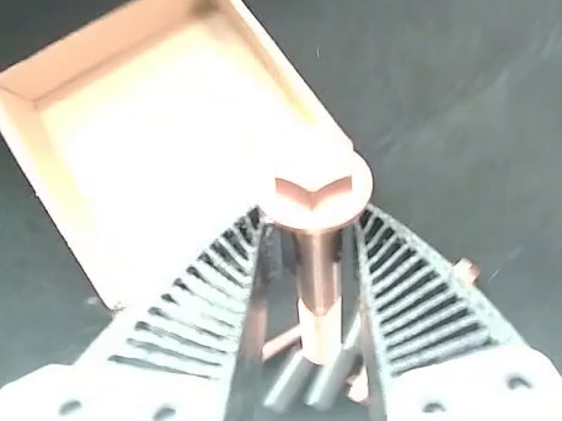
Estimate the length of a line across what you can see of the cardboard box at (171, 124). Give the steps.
Actual span ~ 16.7 cm
Opposite edges: (44, 202), (283, 56)
Span in the image = sqrt((283 - 44)**2 + (202 - 56)**2) = 280 px
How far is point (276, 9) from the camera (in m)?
0.412
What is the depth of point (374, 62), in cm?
40.7
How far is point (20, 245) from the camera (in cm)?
33.8
